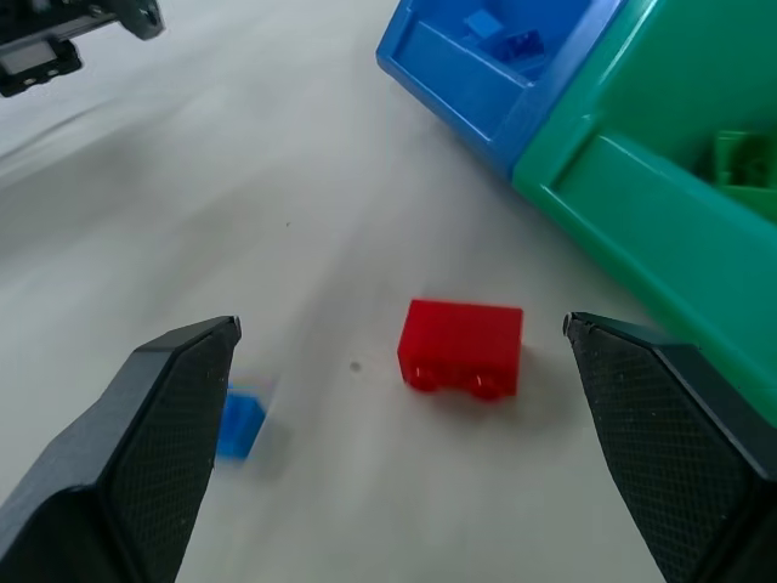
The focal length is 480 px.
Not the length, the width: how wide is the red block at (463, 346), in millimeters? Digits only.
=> 30
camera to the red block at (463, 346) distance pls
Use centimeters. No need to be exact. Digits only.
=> 12
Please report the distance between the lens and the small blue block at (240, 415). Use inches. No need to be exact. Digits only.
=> 5
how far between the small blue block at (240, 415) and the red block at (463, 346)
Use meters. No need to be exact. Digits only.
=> 0.06
